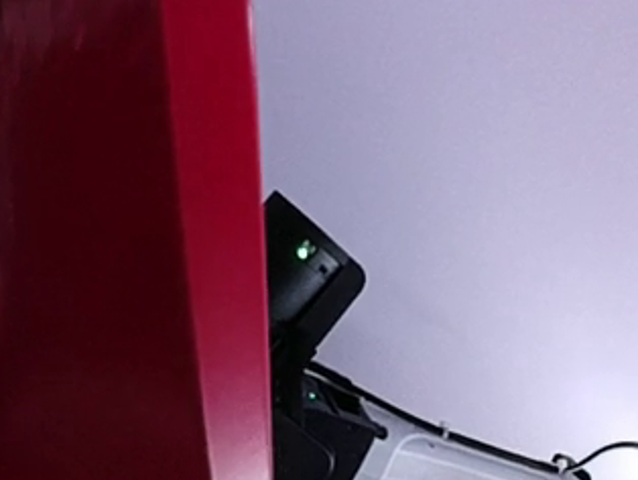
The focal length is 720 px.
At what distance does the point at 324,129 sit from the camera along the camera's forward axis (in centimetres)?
66.2

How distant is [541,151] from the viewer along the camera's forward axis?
704 mm

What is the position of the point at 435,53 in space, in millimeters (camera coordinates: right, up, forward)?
(116, 179, 679)

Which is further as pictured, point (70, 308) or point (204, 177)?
point (70, 308)

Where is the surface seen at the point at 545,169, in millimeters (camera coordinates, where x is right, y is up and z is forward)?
(231, 70, 706)

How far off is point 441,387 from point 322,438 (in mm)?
334

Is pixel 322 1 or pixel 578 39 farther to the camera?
pixel 578 39

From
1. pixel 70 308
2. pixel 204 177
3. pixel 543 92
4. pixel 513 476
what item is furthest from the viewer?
pixel 543 92

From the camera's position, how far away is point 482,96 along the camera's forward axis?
0.690 m

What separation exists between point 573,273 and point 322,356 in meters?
0.277

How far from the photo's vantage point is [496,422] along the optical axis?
2.338 feet

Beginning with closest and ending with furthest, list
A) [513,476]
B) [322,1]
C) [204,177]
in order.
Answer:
[204,177]
[513,476]
[322,1]

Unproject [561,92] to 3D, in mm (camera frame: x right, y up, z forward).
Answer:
(253, 149, 706)

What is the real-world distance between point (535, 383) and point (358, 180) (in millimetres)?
282

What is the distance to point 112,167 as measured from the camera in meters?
0.113

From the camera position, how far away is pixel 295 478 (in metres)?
0.387

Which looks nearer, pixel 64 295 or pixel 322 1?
pixel 64 295

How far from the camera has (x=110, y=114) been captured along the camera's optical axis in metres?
0.110

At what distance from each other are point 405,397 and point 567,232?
0.236m

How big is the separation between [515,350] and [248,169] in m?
0.686

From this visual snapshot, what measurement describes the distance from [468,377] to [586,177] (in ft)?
0.780

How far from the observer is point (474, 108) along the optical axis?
0.689m

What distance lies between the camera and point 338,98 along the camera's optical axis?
26.12 inches
